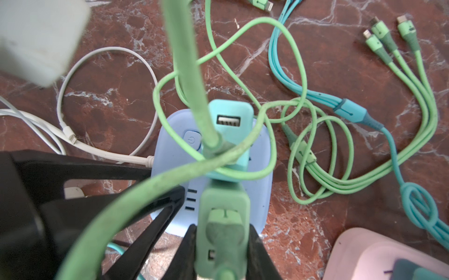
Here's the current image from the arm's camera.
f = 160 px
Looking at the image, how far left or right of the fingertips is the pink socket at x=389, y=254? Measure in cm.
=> 12.8 centimeters to the right
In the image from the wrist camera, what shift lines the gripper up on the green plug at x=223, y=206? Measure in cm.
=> 0.3 centimeters to the right, 2.5 centimeters up
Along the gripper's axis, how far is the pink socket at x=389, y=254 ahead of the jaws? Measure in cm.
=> 0.6 centimeters
